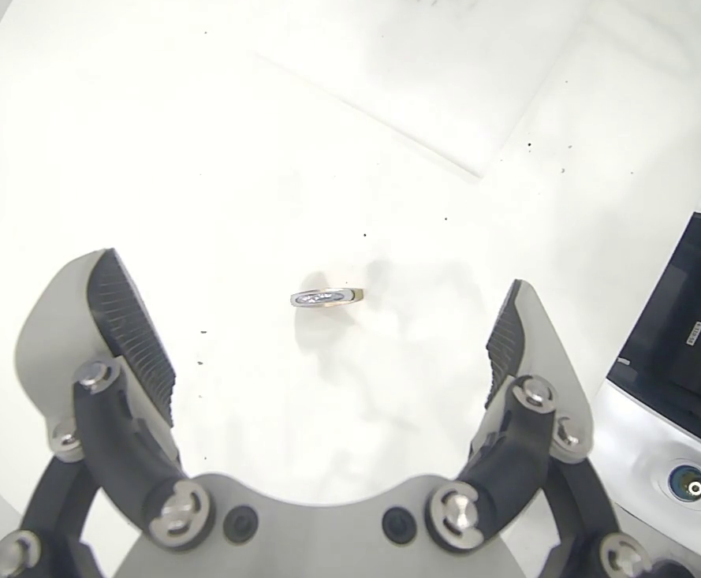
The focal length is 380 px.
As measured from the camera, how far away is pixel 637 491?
56.1 cm

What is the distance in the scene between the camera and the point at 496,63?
0.850 ft

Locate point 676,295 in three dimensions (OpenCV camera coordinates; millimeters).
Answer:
(549, 11, 640)

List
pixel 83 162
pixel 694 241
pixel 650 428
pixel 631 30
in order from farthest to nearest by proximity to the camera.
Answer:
1. pixel 694 241
2. pixel 650 428
3. pixel 83 162
4. pixel 631 30

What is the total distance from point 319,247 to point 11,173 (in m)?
0.301

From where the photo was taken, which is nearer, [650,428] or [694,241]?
[650,428]

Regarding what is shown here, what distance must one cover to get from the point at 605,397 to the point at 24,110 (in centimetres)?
79.3

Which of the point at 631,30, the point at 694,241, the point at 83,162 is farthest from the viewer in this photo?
the point at 694,241

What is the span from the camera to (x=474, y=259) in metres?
0.266

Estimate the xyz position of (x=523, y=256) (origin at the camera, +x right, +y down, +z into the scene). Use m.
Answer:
(0.119, -0.022, 0.262)

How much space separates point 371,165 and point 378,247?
6.0cm

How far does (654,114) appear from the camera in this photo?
250 millimetres

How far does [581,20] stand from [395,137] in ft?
0.503

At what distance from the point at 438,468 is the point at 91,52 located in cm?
44.6

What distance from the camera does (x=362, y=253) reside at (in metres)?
0.274

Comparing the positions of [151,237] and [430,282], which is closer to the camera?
[430,282]

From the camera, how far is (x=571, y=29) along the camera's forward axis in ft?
0.830

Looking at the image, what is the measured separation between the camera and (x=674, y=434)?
0.528 m

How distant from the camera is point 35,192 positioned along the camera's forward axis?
0.308m

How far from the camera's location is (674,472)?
0.515 m

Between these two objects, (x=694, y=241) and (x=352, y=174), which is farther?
(x=694, y=241)

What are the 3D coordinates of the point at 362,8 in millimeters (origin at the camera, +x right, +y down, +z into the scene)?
(10, -213, 269)

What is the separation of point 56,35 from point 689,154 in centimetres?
52.5
